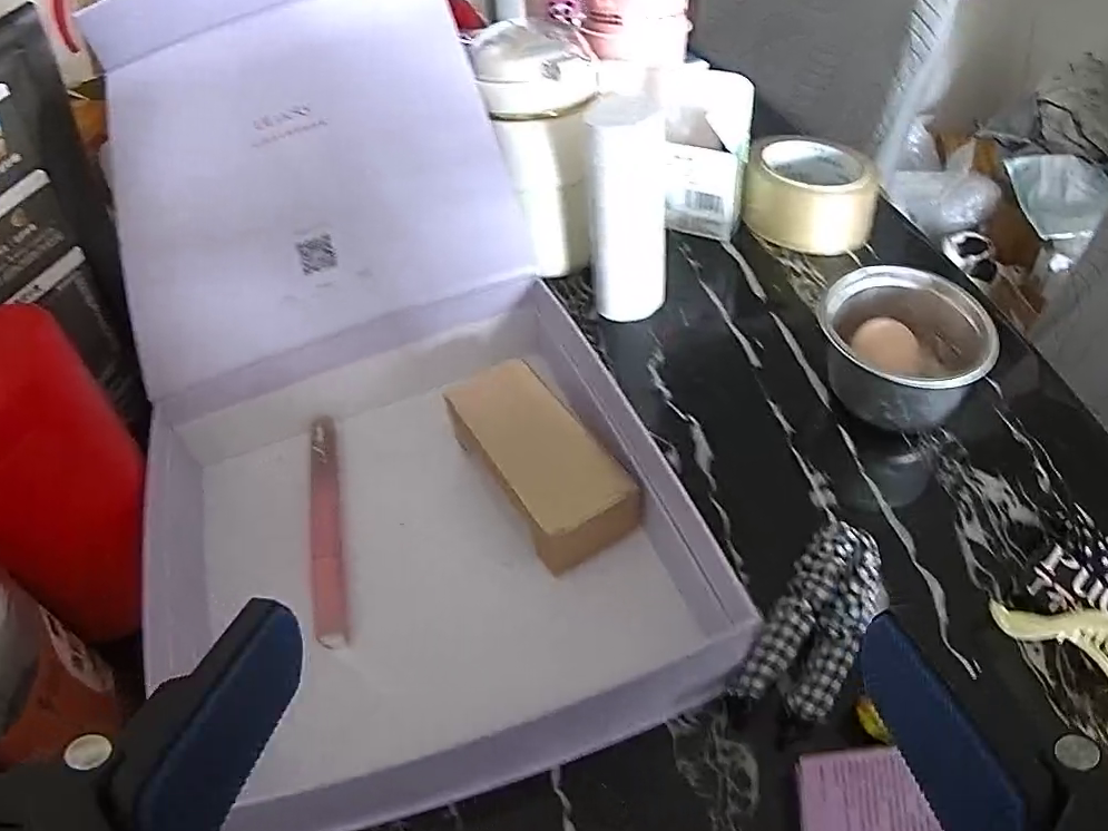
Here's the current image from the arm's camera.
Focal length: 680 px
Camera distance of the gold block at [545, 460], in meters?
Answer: 0.291 m
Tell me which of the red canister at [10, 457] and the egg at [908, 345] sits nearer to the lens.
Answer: The red canister
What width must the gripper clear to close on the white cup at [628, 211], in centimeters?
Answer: 4.2 cm
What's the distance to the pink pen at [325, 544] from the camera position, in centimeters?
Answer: 29.9 cm
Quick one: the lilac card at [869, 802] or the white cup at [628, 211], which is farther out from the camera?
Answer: The white cup
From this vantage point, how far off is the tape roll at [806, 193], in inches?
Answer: 17.0 in
